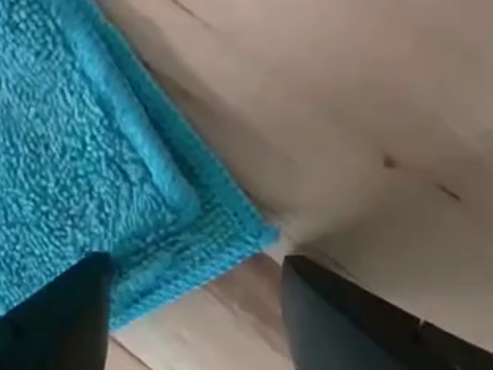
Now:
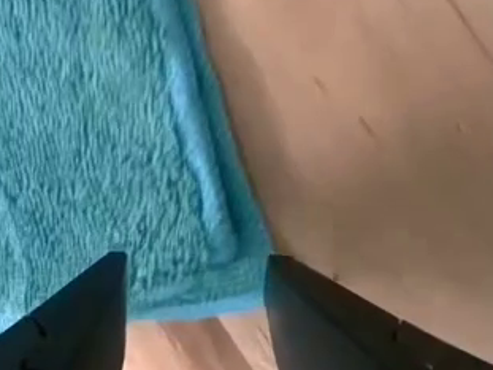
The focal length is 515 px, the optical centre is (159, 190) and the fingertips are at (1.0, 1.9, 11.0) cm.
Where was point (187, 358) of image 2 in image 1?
[248, 315]
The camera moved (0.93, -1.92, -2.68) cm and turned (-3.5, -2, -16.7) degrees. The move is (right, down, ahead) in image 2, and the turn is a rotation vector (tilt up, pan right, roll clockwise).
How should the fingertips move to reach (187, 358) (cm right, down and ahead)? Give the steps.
Match in image 1: (248, 315)
Lens distortion: small
With the camera's turn undone = (248, 315) rotated by (3.5, 2, 16.7) degrees = (230, 306)
Parallax in y = 306 - 358 = -52 px
Pixels from centre = 306 - 190 = 116 px
Depth = (focal length * move down - pixels from centre * move ahead) / parallax = (515 * (-1.92) - 116 * (-2.68)) / (-52) = (-988.8 - (-310.88)) / (-52) = -677.92 / (-52) = 13.0 cm
Right of the camera = (x - centre x) * depth / focal length = (187 - 159) * 13.0 / 515 = 0.7 cm
Down from the camera = (y - centre y) * depth / focal length = (358 - 190) * 13.0 / 515 = 4.2 cm
Offset = (right, down, depth) - fingertips = (0.7, 4.2, 13.0) - (1.0, 1.9, 11.0) = (-0.3, 2.3, 2.0) cm
Is that point where the fingertips would close? no
